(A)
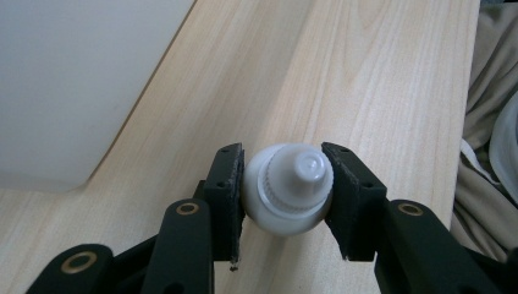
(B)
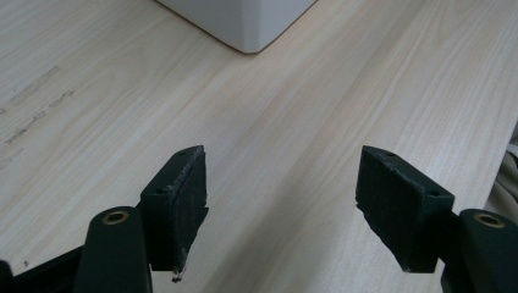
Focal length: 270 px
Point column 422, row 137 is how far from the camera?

~18 cm

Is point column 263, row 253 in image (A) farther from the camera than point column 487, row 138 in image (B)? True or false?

false

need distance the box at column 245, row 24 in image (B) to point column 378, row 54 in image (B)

~11 cm

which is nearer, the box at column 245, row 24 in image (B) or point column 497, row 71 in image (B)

the box at column 245, row 24 in image (B)

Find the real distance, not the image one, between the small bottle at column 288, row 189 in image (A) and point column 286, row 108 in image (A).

~8 cm

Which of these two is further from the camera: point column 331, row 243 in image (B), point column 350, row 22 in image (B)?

point column 350, row 22 in image (B)

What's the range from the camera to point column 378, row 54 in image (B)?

~20 cm

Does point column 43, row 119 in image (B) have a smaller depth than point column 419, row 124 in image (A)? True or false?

false

